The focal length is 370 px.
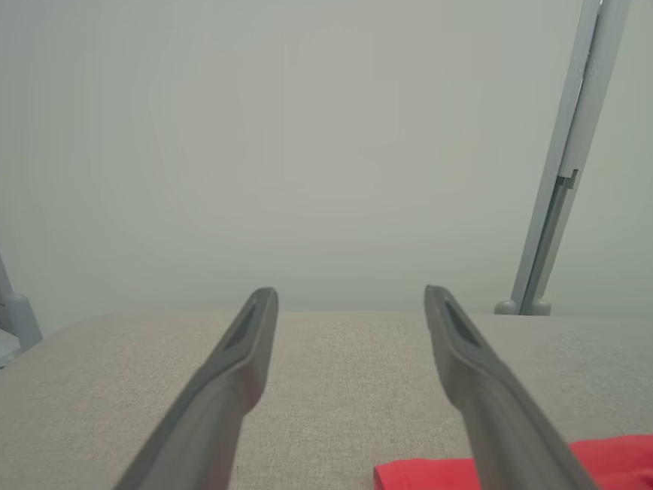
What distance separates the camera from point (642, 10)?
544 millimetres

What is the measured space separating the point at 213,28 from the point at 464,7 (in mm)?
380

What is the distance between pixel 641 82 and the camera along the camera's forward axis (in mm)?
577

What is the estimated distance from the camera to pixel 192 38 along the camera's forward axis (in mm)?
586

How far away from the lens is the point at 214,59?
0.595m

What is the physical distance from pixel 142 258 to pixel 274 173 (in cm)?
29.8

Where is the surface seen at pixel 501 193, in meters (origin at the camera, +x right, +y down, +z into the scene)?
(0.318, -0.095, 0.648)

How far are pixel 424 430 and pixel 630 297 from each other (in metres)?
0.726

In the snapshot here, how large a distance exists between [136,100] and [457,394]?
2.236ft

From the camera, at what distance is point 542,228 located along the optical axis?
0.676m

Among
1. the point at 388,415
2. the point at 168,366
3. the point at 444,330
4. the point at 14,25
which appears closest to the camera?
the point at 444,330

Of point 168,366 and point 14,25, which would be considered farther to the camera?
point 14,25

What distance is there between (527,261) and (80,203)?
83.1 centimetres

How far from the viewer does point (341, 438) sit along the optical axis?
253 millimetres

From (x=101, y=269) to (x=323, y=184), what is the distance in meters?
0.449

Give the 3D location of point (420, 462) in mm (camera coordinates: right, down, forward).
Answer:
(59, 137, 217)

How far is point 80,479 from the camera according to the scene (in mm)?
231

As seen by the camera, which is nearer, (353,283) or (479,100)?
(479,100)

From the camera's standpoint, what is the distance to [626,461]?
0.193 meters

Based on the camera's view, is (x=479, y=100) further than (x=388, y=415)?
Yes

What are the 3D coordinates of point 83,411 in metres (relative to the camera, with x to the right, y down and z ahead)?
(-0.190, 0.130, 0.289)

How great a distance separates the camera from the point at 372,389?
30.0 cm

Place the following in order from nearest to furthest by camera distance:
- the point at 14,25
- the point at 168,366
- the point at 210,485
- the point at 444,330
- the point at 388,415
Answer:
1. the point at 210,485
2. the point at 444,330
3. the point at 388,415
4. the point at 168,366
5. the point at 14,25
